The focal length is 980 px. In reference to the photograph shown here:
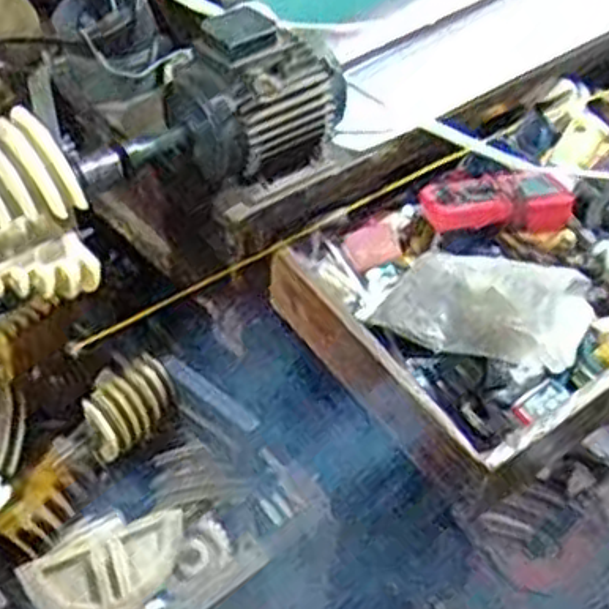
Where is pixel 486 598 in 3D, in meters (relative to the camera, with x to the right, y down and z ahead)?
(0.262, 0.421, 1.424)

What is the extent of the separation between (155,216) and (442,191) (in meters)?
0.37

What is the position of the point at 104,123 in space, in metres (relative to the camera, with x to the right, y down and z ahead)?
(-0.242, -0.220, 1.183)

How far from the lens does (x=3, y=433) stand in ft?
3.64

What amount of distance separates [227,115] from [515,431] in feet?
1.45

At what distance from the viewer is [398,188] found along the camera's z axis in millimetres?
1204

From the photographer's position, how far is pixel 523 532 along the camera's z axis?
4.667 feet

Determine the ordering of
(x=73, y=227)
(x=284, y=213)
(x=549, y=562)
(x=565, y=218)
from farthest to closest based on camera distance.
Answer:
(x=549, y=562), (x=565, y=218), (x=284, y=213), (x=73, y=227)

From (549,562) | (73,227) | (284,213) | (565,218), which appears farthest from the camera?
(549,562)

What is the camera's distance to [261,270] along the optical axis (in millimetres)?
1177

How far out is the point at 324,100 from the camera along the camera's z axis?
101.9cm

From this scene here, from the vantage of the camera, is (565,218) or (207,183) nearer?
(207,183)

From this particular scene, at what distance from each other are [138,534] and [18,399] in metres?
0.21

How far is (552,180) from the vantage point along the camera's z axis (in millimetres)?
1188

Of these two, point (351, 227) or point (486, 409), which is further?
point (351, 227)

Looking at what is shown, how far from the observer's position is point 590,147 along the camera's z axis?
1.31 m

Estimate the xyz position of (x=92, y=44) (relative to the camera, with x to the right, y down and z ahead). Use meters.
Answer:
(-0.253, -0.309, 1.154)

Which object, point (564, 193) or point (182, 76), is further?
point (564, 193)

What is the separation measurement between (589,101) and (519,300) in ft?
1.50

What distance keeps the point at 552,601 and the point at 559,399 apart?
1.722ft

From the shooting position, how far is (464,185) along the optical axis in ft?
3.92

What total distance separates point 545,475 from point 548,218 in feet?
1.49

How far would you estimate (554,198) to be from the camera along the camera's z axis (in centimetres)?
118.8
